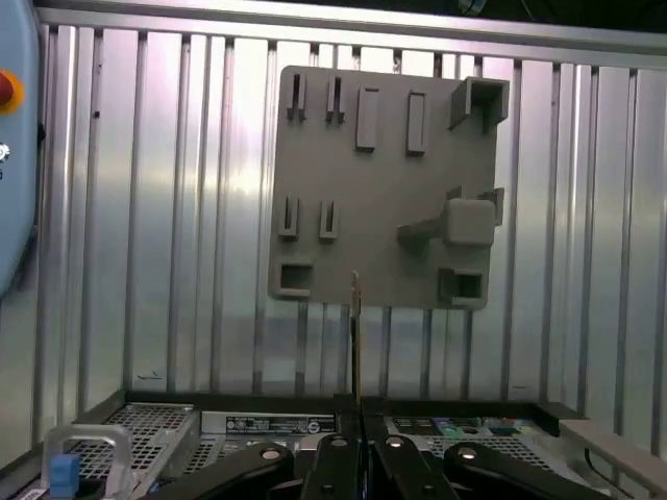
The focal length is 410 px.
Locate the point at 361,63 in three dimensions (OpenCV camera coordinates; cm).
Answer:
(2.8, -18.4, 39.1)

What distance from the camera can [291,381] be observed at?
38.6 cm

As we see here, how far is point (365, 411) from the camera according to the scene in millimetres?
137

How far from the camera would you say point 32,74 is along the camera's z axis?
34.4 centimetres

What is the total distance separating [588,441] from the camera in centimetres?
30.8

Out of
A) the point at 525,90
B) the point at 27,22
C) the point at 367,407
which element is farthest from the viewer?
the point at 525,90

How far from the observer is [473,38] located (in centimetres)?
40.1

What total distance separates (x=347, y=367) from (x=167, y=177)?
0.243 meters

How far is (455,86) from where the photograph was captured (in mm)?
389

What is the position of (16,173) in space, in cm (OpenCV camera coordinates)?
(-26.2, -6.9, 33.9)

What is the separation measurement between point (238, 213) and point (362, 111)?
146 millimetres

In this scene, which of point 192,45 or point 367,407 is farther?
point 192,45

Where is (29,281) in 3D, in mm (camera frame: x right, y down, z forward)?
(-274, 23, 370)

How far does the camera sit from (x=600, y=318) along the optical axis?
0.404 m

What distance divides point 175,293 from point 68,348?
0.109 m

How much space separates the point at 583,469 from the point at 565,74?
354 mm

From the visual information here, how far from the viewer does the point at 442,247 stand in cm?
38.8

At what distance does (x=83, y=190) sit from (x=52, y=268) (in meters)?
0.077

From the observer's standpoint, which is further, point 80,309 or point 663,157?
point 663,157

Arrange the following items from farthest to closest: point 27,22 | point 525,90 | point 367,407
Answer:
point 525,90 > point 27,22 > point 367,407

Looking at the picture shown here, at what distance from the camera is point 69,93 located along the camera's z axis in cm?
37.4

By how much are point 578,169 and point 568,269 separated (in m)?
0.099

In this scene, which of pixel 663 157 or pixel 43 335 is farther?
pixel 663 157
